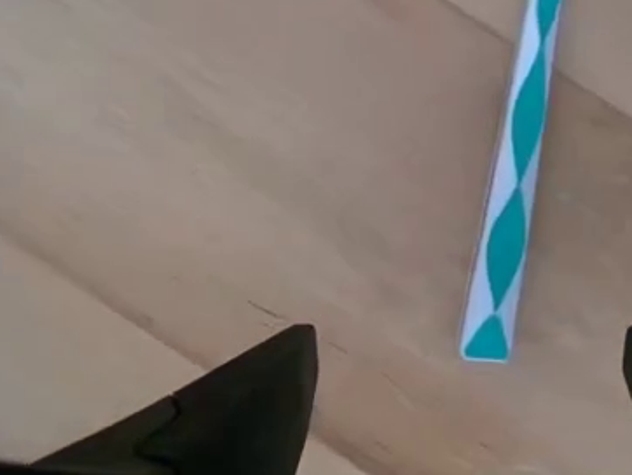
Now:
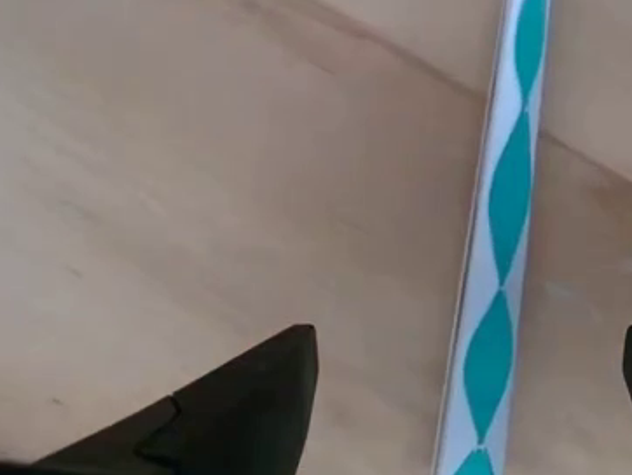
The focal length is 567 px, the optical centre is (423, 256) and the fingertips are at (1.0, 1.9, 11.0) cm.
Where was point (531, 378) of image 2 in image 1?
[539, 270]
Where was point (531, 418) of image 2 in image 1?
[537, 303]
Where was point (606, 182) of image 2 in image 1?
[606, 113]
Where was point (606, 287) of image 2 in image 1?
[601, 194]
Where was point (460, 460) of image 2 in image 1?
[478, 325]
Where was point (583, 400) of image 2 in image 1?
[582, 295]
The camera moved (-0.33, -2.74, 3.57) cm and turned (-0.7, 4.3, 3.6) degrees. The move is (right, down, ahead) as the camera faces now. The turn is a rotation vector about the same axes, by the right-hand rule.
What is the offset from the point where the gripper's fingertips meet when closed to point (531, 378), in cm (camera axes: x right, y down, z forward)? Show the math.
In image 1: (539, 270)
Lens distortion: small
Without the rotation = (539, 270) rotated by (0.7, -4.3, -3.6) degrees = (496, 257)
Disparity in y = 257 - 378 = -121 px
Pixels from centre = 257 - 256 = 1 px
Depth = (focal length * move down - pixels from centre * move ahead) / disparity = (567 * (-2.74) - 1 * 3.57) / (-121) = (-1553.58 - 3.57) / (-121) = -1557.15 / (-121) = 12.9 cm
Right of the camera = (x - centre x) * depth / focal length = (531 - 423) * 12.9 / 567 = 2.5 cm
Down from the camera = (y - centre y) * depth / focal length = (378 - 256) * 12.9 / 567 = 2.8 cm
Offset = (right, down, depth) - fingertips = (2.5, 2.8, 12.9) - (1.0, 1.9, 11.0) = (1.5, 0.9, 1.9) cm
Would closing now pinch that exact spot? maybe
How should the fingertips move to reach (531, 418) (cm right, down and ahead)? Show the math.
In image 1: (537, 303)
Lens distortion: small
Without the rotation = (537, 303) rotated by (0.7, -4.3, -3.6) degrees = (496, 290)
Disparity in y = 290 - 418 = -128 px
Pixels from centre = 290 - 256 = 34 px
Depth = (focal length * move down - pixels from centre * move ahead) / disparity = (567 * (-2.74) - 34 * 3.57) / (-128) = (-1553.58 - 121.38) / (-128) = -1674.96 / (-128) = 13.1 cm
Right of the camera = (x - centre x) * depth / focal length = (531 - 423) * 13.1 / 567 = 2.5 cm
Down from the camera = (y - centre y) * depth / focal length = (418 - 256) * 13.1 / 567 = 3.7 cm
Offset = (right, down, depth) - fingertips = (2.5, 3.7, 13.1) - (1.0, 1.9, 11.0) = (1.5, 1.8, 2.1) cm
Would closing now pinch that exact spot? no
